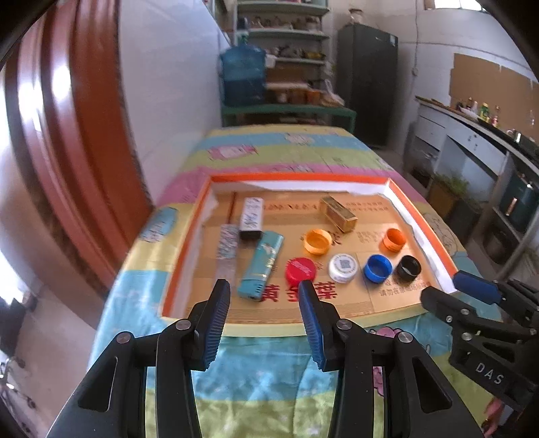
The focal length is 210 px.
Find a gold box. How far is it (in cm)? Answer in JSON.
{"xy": [338, 214], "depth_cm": 24.6}
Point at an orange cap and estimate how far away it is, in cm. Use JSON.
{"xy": [392, 239], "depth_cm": 23.0}
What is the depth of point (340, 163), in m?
0.423
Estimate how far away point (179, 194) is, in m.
0.329
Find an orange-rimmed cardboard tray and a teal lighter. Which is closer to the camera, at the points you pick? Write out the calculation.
Orange-rimmed cardboard tray: at (296, 178), depth ≈ 30.9 cm
Teal lighter: at (261, 266), depth ≈ 19.8 cm
Depths: 19.8 < 30.9
Answer: teal lighter
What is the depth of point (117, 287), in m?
0.189
